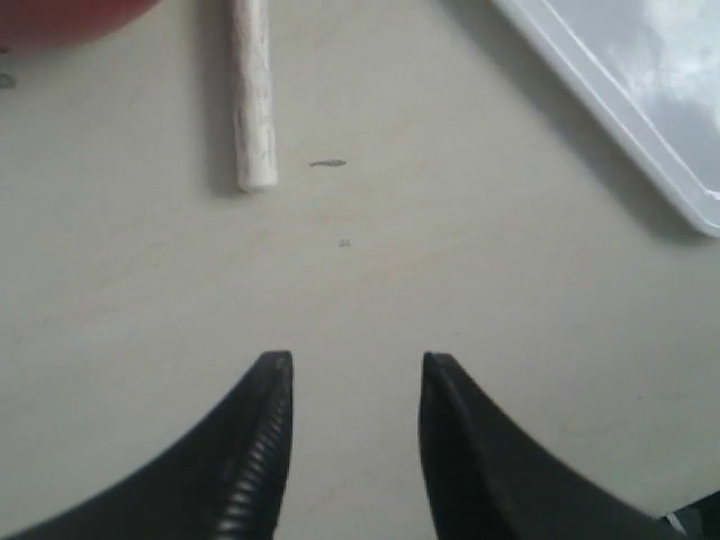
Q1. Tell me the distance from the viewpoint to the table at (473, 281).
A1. 23.0 cm

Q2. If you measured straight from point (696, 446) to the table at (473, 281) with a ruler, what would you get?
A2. 14.5 cm

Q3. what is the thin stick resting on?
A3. it's resting on the pale, flat tabletop.

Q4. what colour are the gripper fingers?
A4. they're black.

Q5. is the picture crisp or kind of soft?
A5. it's kind of soft and a bit blurry, especially around the gripper fingers.

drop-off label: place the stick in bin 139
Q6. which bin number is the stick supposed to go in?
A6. it's supposed to go in bin 139.

